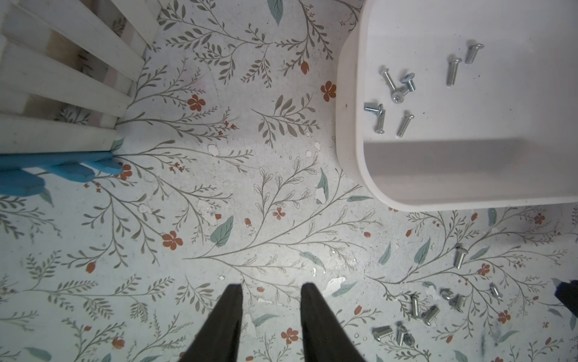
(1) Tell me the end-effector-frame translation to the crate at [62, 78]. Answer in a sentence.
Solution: Travel 12.0 cm left, 8.5 cm up and 6.3 cm forward.
